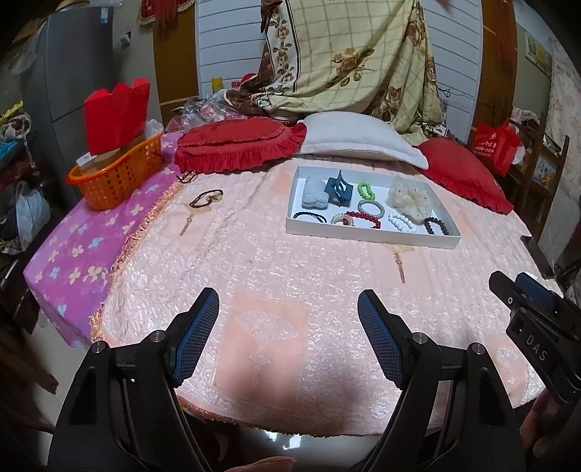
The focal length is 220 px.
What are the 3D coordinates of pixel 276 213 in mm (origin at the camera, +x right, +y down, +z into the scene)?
(-21, -46, 422)

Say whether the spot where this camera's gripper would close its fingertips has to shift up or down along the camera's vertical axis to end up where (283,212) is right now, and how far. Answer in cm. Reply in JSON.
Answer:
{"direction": "up", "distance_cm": 8.3}

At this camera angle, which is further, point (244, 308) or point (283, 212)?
point (283, 212)

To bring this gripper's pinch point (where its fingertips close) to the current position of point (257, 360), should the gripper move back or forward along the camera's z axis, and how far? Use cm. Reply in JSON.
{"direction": "forward", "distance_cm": 9.2}

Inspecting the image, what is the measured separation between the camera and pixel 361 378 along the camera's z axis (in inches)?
8.03

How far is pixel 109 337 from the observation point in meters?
0.21

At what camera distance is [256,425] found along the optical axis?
16.9 centimetres

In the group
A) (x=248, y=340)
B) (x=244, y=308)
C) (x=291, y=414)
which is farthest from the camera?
(x=244, y=308)

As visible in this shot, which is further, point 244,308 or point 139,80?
point 139,80

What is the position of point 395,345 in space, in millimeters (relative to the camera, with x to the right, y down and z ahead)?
(41, 41, 71)

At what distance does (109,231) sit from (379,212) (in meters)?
0.59

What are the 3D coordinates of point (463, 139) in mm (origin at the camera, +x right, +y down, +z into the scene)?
(1170, -653, 1035)

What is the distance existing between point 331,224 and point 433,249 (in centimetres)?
20.5

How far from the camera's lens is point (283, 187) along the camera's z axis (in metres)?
0.49

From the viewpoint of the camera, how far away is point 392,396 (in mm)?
183

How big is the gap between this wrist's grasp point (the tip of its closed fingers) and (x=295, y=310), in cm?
15.4

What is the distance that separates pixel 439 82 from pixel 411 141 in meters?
0.48

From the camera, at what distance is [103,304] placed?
10.01 inches

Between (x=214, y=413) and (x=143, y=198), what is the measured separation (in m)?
0.51

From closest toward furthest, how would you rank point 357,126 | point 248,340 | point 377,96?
1. point 248,340
2. point 357,126
3. point 377,96

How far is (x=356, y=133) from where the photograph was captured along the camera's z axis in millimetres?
563

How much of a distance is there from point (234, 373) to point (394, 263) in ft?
0.93

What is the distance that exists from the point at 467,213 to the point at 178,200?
72.2 centimetres

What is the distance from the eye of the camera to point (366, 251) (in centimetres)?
35.0

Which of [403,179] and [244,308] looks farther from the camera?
[403,179]

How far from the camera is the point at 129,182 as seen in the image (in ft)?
1.59

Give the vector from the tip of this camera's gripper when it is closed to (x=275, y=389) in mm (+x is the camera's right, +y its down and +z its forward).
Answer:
(-12, 126, 68)
